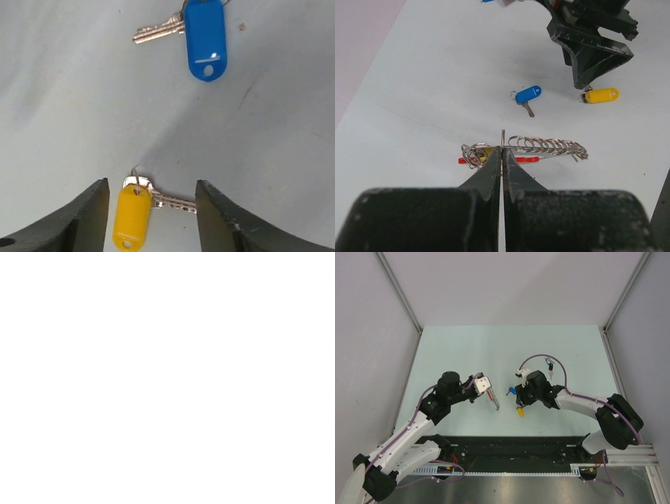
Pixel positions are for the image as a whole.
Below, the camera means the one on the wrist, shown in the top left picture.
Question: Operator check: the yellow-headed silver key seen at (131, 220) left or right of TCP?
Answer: Left.

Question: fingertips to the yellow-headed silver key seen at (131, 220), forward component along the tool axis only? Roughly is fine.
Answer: Around 8 mm.

